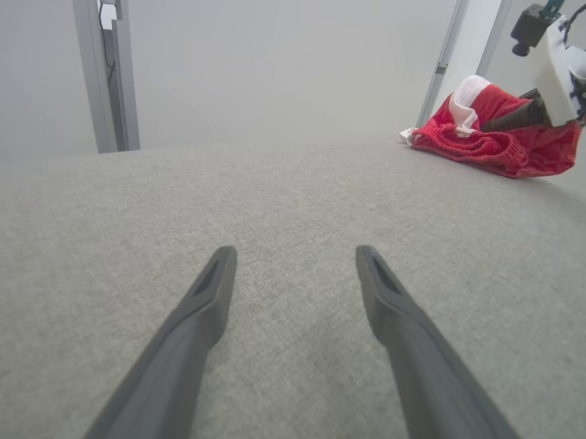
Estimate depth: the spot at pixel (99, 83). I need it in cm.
About 46.3 centimeters.
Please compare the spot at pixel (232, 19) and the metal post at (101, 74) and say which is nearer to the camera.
The metal post at (101, 74).
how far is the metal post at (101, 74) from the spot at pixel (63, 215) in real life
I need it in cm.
About 42.9 centimeters.
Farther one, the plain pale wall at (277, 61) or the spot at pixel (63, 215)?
The plain pale wall at (277, 61).
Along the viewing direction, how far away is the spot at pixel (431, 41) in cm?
About 85.9 centimeters.
